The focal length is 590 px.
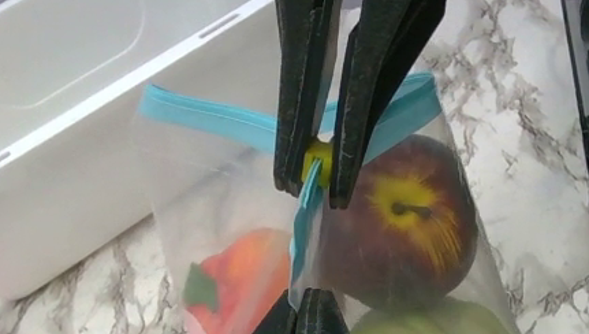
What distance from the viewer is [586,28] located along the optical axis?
0.417m

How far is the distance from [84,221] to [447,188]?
15.83 inches

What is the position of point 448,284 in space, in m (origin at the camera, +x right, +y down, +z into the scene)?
(0.059, 0.045, 0.220)

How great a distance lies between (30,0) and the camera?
2.293 ft

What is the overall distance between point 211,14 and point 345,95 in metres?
0.666

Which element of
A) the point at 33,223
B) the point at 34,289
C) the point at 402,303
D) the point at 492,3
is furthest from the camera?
the point at 492,3

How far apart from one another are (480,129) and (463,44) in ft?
0.450

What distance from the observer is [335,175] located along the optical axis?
16.2 cm

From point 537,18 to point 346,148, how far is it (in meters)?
0.549

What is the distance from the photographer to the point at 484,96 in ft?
1.840

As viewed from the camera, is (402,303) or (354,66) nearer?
(354,66)

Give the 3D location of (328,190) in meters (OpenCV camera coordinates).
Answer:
(0.010, 0.007, 0.166)

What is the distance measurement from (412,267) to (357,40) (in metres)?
0.092

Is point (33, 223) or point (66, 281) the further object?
point (66, 281)

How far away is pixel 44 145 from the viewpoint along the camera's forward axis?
0.458 m

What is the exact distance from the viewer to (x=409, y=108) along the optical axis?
19.0 centimetres

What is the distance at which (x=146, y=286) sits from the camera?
51.8 centimetres

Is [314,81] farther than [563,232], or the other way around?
[563,232]

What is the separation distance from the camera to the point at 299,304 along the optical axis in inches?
5.08

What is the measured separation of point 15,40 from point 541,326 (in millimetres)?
632

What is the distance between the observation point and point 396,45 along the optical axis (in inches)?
6.27

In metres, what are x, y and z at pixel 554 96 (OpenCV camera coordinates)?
(0.236, -0.064, 0.532)

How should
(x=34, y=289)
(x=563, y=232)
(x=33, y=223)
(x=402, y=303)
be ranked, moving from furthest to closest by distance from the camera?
(x=34, y=289), (x=33, y=223), (x=563, y=232), (x=402, y=303)
